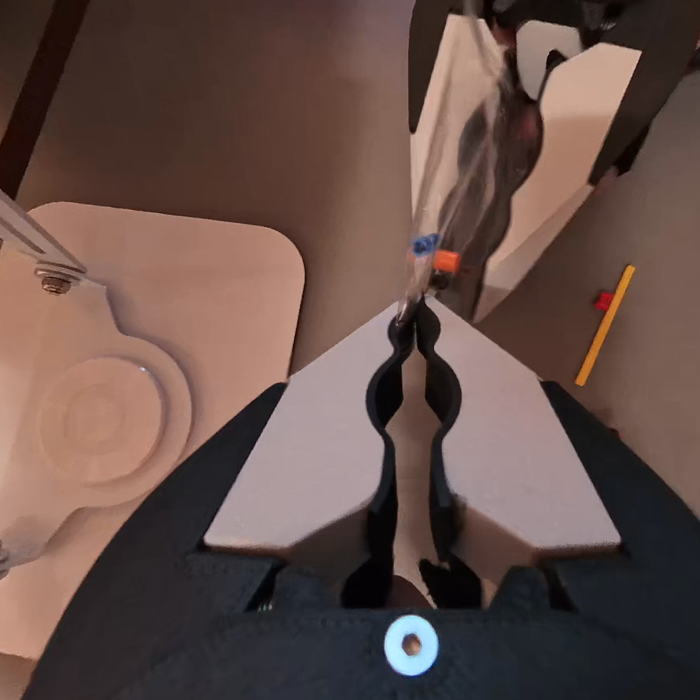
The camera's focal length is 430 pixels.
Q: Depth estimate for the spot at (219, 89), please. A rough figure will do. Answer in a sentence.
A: Seen from the camera, the spot at (219, 89) lies at a depth of 0.27 metres.
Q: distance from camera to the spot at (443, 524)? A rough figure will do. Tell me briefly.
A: The depth of the spot at (443, 524) is 0.07 metres.
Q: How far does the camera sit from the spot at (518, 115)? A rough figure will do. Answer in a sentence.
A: In camera coordinates, the spot at (518, 115) has a depth of 0.15 metres.
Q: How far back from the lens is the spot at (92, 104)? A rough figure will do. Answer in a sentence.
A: The range from the camera to the spot at (92, 104) is 0.28 metres.
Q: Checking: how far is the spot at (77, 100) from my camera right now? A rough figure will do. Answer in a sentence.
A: The camera sees the spot at (77, 100) at a depth of 0.29 metres.
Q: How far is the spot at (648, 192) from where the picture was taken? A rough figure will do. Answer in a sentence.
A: Measured from the camera, the spot at (648, 192) is 0.22 metres away.
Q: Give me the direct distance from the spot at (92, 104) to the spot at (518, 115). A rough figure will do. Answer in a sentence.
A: The direct distance between the spot at (92, 104) and the spot at (518, 115) works out to 0.26 metres.
